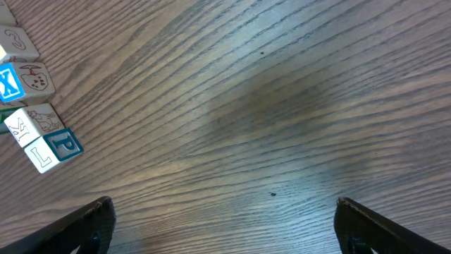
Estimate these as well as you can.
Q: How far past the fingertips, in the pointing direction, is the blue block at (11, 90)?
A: 4.9 in
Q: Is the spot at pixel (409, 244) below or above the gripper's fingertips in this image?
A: below
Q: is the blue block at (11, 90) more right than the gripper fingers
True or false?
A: false
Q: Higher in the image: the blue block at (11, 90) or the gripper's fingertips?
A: the blue block at (11, 90)
